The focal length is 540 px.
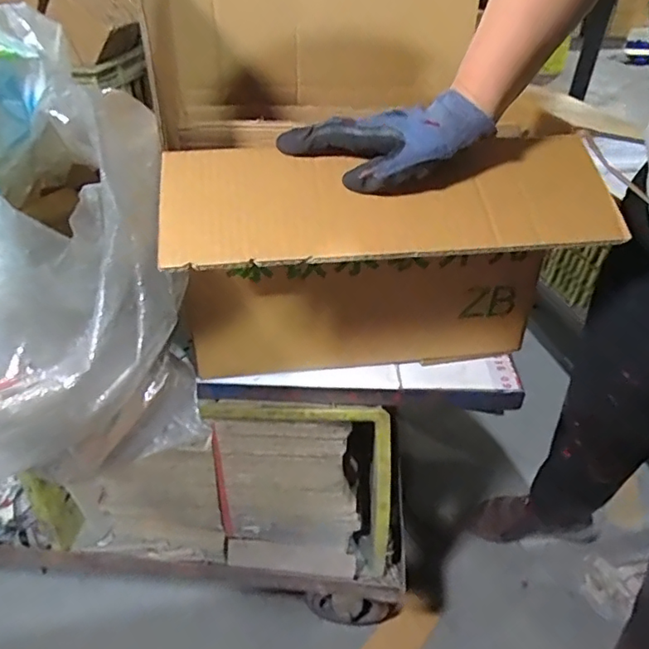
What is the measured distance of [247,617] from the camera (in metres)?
0.98

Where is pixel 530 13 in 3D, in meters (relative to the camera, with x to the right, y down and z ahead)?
(0.156, -0.236, 0.402)

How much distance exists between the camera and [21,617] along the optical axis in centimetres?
98.3

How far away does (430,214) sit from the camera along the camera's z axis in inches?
18.11

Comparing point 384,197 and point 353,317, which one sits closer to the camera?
point 384,197

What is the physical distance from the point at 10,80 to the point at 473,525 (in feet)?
3.39

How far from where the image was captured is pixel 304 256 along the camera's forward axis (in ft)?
1.42

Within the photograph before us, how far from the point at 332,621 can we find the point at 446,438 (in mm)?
551

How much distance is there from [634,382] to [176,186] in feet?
1.78

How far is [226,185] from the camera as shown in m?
0.47

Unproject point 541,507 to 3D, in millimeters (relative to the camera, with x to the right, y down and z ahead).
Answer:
(408, 344, 1020)

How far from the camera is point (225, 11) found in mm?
662

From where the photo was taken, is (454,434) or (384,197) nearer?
(384,197)

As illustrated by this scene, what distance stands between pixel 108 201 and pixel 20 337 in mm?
129

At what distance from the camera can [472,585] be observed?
1043 mm

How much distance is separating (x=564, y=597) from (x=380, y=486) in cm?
54.9

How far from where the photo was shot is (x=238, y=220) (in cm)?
44.8

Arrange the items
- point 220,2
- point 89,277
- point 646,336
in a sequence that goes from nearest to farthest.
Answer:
point 89,277 < point 646,336 < point 220,2

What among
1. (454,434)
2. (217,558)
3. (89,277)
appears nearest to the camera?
(89,277)

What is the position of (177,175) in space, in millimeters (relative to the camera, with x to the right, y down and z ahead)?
(-127, -129, 460)

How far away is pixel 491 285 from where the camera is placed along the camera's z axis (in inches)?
24.36

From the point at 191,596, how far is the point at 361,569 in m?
0.39
